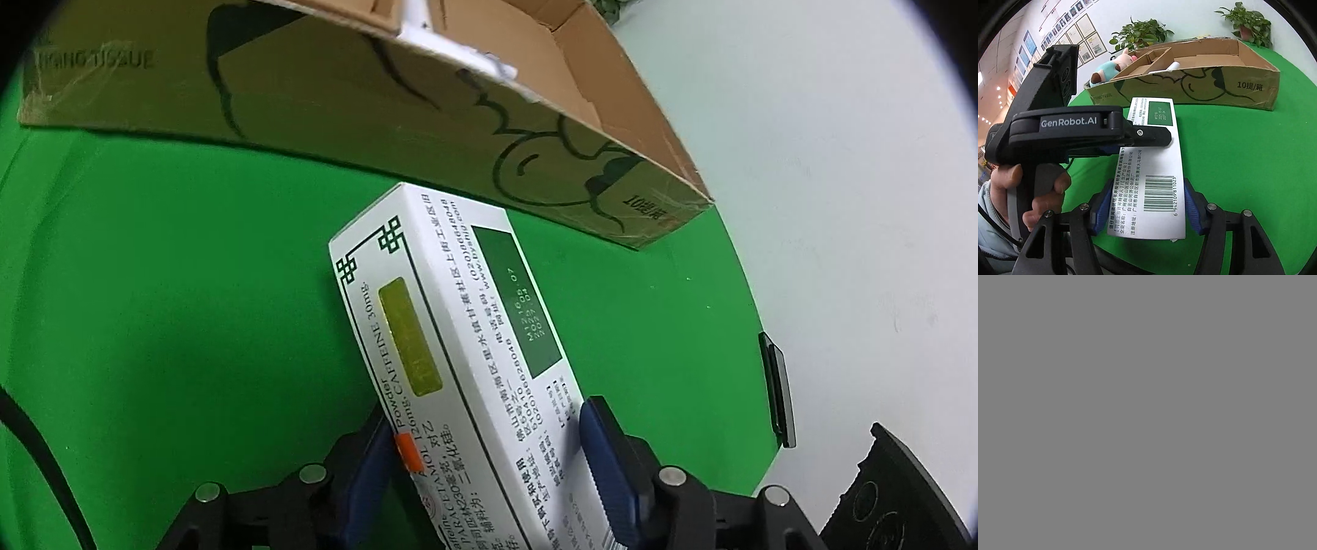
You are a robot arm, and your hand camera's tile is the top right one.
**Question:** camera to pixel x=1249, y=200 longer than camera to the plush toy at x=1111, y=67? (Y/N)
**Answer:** N

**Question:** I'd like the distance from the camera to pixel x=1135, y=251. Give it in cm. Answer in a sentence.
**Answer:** From the viewpoint of this photo, pixel x=1135, y=251 is 10.4 centimetres away.

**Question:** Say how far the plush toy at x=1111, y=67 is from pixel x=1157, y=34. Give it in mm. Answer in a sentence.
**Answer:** From the plush toy at x=1111, y=67 to pixel x=1157, y=34 it is 1006 millimetres.

